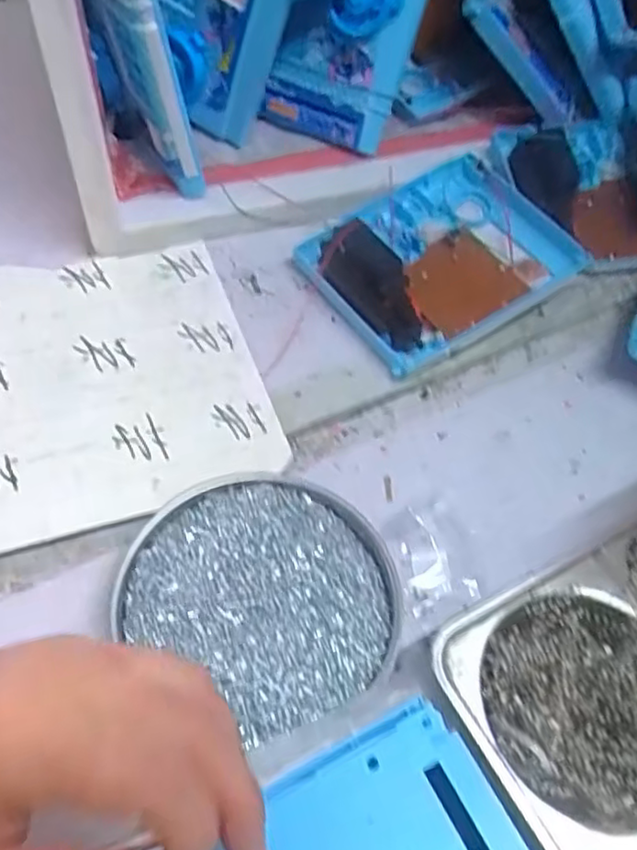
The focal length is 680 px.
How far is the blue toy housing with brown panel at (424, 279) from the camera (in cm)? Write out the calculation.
Endpoints: (343, 319), (533, 204)
True span ≈ 15.5 cm
Span in the image = √((533 - 343)² + (319 - 204)²) = 222 px
Distance from the camera = focal length · true span / span in the image = 680 · 15.5 / 222 = 47.5 cm
